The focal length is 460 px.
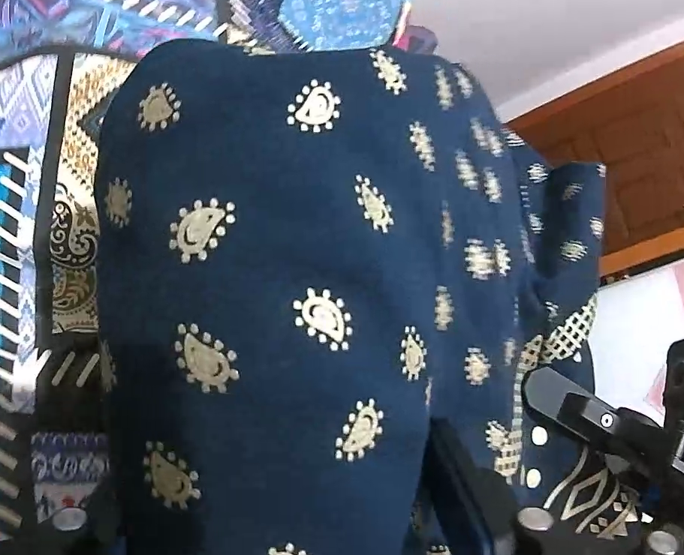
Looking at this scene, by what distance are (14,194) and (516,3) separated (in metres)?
1.766

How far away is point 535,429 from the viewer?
0.593 ft

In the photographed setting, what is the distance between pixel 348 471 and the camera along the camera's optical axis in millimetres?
79

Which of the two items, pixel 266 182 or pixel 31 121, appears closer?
pixel 266 182

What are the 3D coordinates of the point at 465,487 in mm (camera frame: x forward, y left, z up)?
(84, -26, -42)

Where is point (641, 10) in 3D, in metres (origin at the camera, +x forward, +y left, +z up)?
(1.372, -1.260, 1.123)

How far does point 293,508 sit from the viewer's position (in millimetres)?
75

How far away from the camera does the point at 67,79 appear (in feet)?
0.484

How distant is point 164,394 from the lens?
0.078 m

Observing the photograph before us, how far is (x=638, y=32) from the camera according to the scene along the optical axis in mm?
1504

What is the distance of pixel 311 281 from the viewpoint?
8.6cm

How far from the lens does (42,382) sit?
0.450 feet

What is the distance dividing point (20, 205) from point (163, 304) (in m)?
0.112

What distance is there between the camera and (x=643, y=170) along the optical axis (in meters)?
1.535

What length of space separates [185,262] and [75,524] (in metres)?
0.054

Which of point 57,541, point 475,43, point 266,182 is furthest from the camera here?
point 475,43

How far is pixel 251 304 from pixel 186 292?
0.012 metres

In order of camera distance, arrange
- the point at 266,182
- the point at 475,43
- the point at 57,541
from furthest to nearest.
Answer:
the point at 475,43 → the point at 266,182 → the point at 57,541

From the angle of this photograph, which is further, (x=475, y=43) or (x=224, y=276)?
(x=475, y=43)

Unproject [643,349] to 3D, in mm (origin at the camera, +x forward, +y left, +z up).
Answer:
(1019, -799, -170)

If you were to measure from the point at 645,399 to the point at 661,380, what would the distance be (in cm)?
6.5

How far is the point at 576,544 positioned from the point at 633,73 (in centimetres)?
217.7

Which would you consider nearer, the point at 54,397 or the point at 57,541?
the point at 57,541
